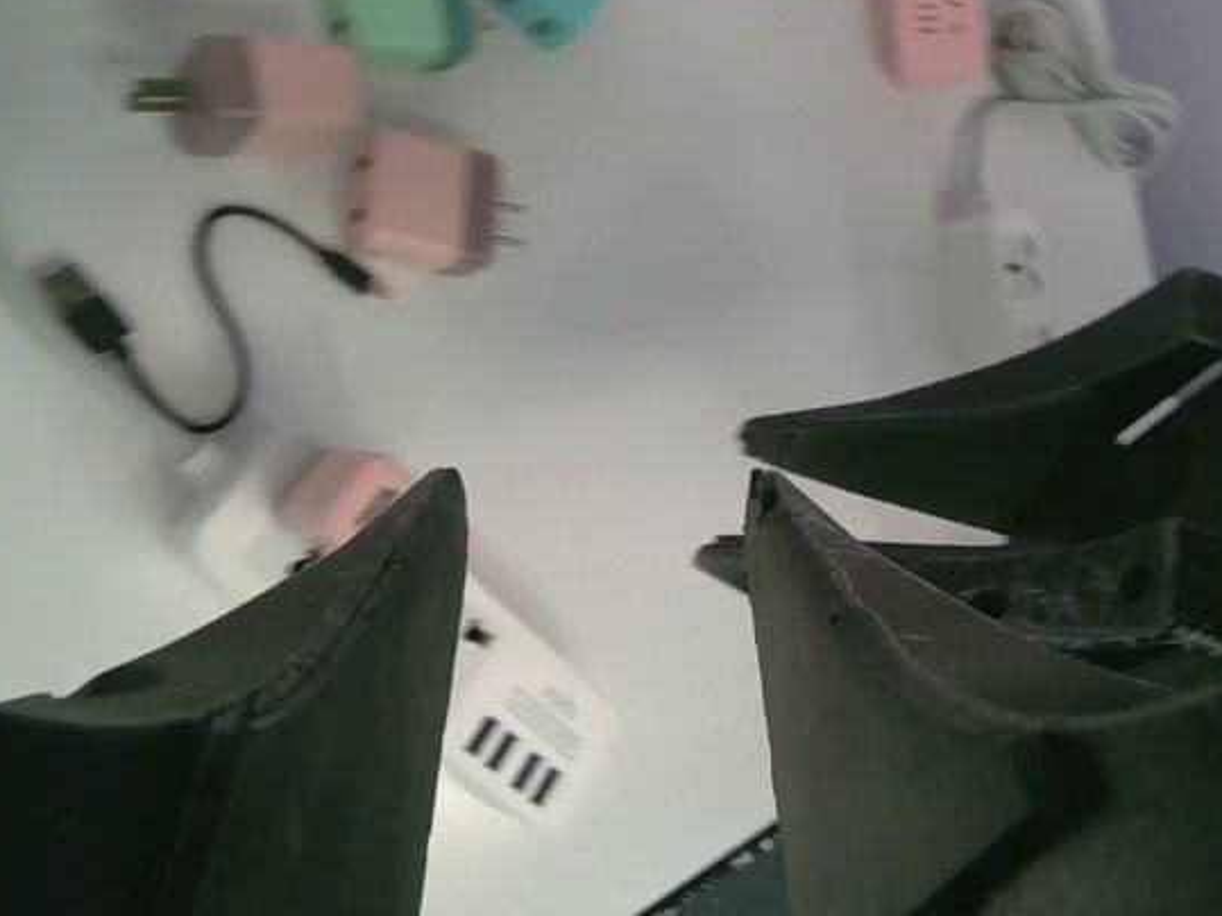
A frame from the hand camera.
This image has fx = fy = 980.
Please say whether the pink adapter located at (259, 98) is too wide for gripper fingers that open to 0.6 inches. (yes/no) -> Yes
If the white power strip located at (533, 724) had to go to where the pink adapter located at (259, 98) is, what would the move be in the camera's left/right, up/down and forward/back directions? -> Left by 2.9 inches, up by 7.6 inches, back by 1.8 inches
